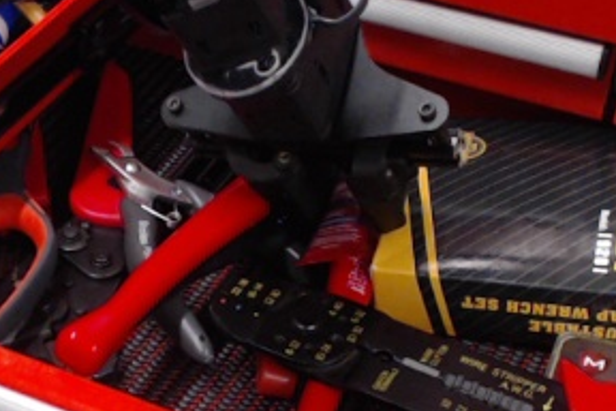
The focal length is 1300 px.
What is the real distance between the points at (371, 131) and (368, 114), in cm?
0.6
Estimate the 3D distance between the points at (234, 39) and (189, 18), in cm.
1.7
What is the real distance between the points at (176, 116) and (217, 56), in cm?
7.0
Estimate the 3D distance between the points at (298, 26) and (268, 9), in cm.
2.1
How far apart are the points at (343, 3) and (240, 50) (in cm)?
5.4
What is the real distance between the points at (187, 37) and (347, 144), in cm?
8.8
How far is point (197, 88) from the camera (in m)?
0.45
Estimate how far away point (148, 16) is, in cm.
36.9
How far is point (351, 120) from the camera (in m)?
0.42
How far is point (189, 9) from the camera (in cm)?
35.9
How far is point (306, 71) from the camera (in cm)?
39.8
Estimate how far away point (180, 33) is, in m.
0.37
